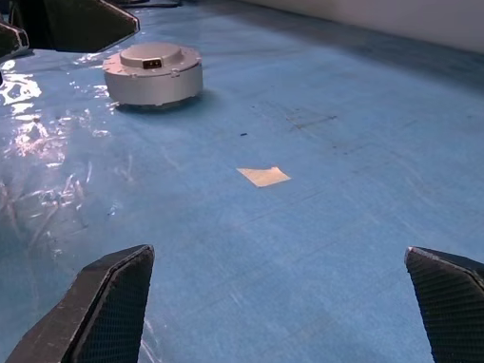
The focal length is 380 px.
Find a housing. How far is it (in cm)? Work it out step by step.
Pixel: (154, 74)
Opposite edges: (104, 74), (202, 74)
Apparent size = 202 - 104 = 98 px
Actual size: about 8.6 cm
Depth = focal length * actual size / apparent size = 380 * 8.6 / 98 = 33.3 cm
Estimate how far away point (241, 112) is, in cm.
34.8
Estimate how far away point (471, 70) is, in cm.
45.4
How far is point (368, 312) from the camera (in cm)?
16.8
